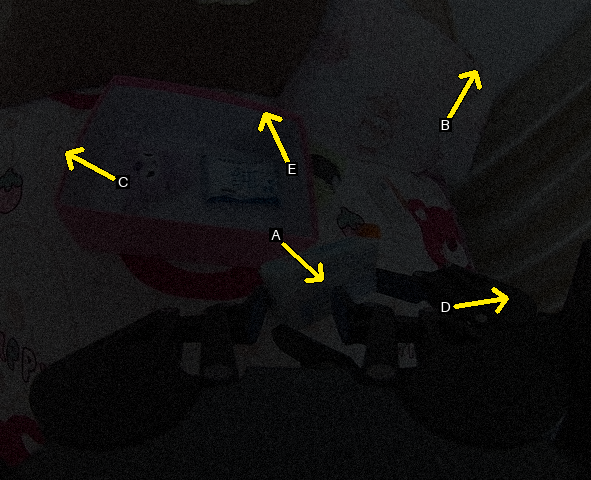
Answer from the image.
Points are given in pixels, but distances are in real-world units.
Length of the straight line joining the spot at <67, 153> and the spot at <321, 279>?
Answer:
Close to 16.3 inches.
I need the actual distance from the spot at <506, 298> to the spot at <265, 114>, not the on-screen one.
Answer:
Somewhere around 14.6 inches.
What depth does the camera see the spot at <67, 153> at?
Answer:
11.7 inches from the camera.
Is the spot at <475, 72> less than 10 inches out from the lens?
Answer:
No.
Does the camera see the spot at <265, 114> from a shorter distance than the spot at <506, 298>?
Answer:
No.
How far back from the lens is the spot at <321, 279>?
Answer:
The camera is 6.2 inches from the spot at <321, 279>.
